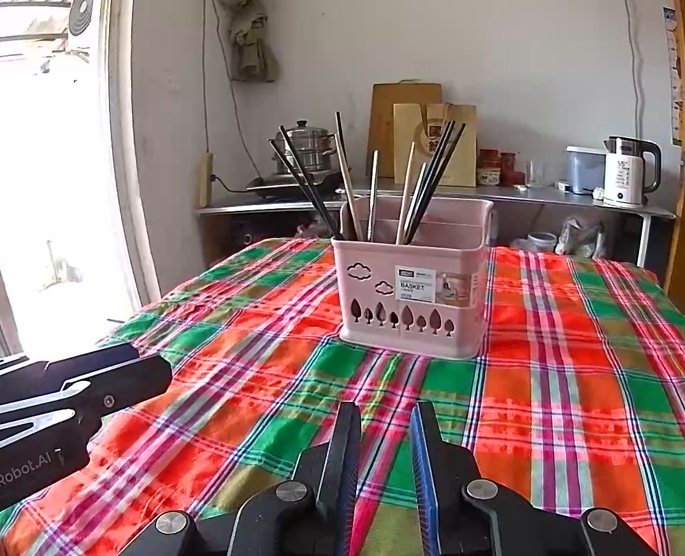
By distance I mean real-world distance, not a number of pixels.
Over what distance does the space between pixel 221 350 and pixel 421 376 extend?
213 millimetres

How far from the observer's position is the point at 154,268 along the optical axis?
1428 mm

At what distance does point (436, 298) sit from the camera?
35.1cm

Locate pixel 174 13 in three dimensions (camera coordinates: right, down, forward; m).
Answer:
(-0.717, -1.104, 1.237)

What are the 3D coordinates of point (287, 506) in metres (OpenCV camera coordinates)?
(-0.012, 0.045, 0.068)

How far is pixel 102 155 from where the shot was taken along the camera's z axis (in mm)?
1271

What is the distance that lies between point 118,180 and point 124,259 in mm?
316

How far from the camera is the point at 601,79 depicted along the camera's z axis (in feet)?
4.11

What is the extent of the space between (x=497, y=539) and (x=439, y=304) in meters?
0.30

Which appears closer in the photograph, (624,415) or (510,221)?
(624,415)

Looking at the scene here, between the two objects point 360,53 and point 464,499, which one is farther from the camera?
point 360,53

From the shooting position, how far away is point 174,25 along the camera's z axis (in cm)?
125.8

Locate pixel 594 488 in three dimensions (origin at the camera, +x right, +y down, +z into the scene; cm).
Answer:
(16.1, 13.4, 18.8)

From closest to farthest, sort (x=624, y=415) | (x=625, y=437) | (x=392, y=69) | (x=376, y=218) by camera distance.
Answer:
1. (x=625, y=437)
2. (x=624, y=415)
3. (x=376, y=218)
4. (x=392, y=69)

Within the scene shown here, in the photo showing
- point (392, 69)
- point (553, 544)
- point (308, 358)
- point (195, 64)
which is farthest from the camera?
point (392, 69)

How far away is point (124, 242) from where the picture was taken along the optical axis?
4.478 ft

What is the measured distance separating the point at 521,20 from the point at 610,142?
73.0 cm

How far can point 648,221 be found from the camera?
1.00m

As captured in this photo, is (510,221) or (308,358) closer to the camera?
(308,358)

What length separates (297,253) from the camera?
0.72 m

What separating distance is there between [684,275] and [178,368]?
1.54m

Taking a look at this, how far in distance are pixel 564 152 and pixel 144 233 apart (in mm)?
1734

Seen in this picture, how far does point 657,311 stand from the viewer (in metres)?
0.40
